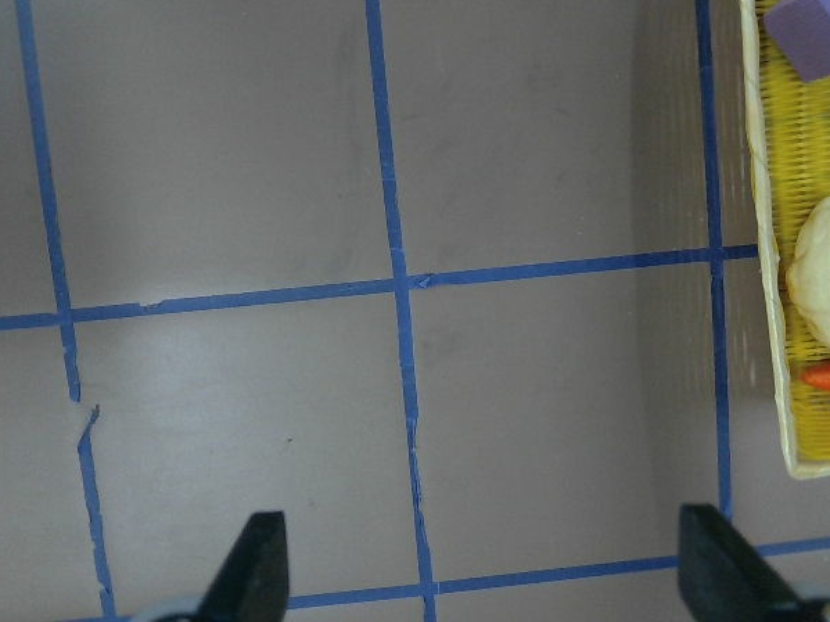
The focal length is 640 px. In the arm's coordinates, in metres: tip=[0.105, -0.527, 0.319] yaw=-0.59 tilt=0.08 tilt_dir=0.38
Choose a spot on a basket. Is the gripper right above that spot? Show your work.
Basket: pixel (808, 130)
Going straight down, the gripper lands at: (431, 354)
Offset right in the image ≈ 0.281 m
Offset up in the image ≈ 0.158 m
Image right, in the arm's axes = (cos(yaw), sin(yaw)) = (cos(-0.59), sin(-0.59)) = (0.831, -0.556)
Image up, in the arm's axes = (-sin(yaw), cos(yaw)) = (0.556, 0.831)
Move = offset right × image right + offset up × image up = 0.281 × (0.831, -0.556) + 0.158 × (0.556, 0.831) = (0.321, -0.025) m
Goal = tip + move = (0.105, -0.527) + (0.321, -0.025) = (0.426, -0.552) m
Length of the move = √(0.321² + (-0.025)²) = 0.322 m
Lined up (within 0.02 m)? 0.322 ≥ 0.02, so no
